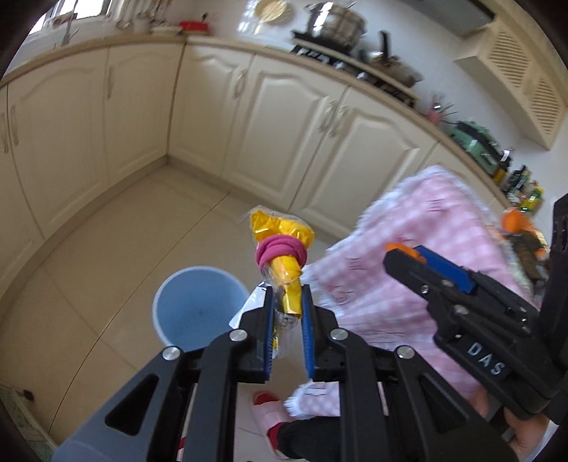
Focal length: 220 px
What is the depth value of the point at (353,140) in cm?
79.5cm
How much is the distance from the point at (444,130) to the point at (248,144) in cm?
118.4cm
Quick one: the point at (315,387) nearer the lens than the point at (333,358)? Return a boolean.
false
What's the distance to the point at (405,99) from the camera position in cm?
83.1cm
camera to the point at (444,130) distance pls
(in cm)
97.2cm
